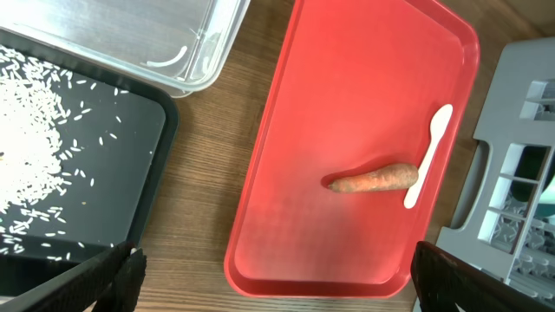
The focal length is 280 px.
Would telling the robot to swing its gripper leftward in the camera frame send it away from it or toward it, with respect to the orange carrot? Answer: Away from it
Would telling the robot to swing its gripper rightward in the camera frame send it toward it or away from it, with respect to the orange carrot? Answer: Toward it
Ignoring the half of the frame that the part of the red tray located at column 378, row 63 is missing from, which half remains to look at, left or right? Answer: Right
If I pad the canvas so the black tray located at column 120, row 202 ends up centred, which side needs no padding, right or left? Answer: Right
